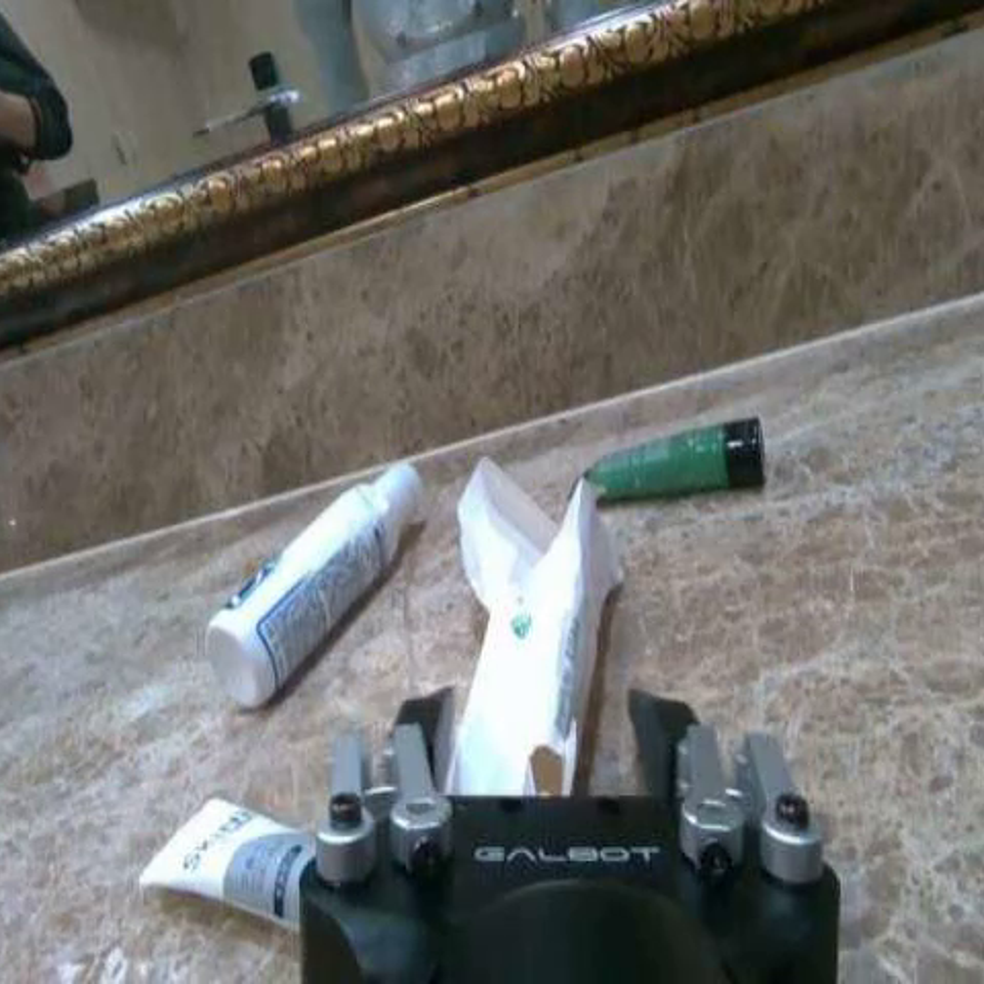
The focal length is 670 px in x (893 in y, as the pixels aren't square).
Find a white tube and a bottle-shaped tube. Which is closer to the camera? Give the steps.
White tube: at (228, 857), depth ≈ 22.0 cm
Bottle-shaped tube: at (308, 583), depth ≈ 32.1 cm
Compare the depths: 22.0 < 32.1
Answer: white tube
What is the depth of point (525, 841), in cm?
12.9
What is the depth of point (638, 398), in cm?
46.1
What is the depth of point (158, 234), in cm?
44.5
